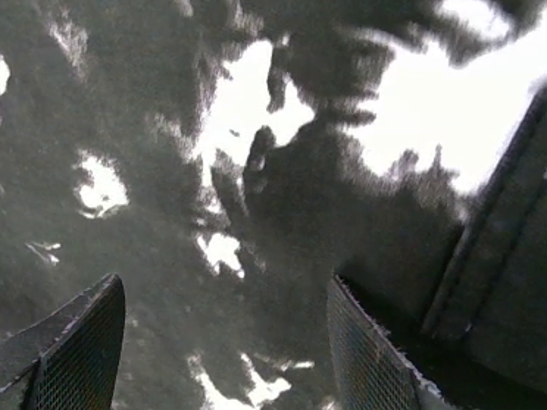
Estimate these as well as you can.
Measure the trousers at column 130, row 87 to the surface at column 238, row 196, straight line. [metres]
0.043 m
How far from the camera would you say the trousers at column 130, row 87 is in metres?
0.154 m
What depth would a depth sensor at the camera report for the surface at column 228, row 325 in metres?
0.168 m
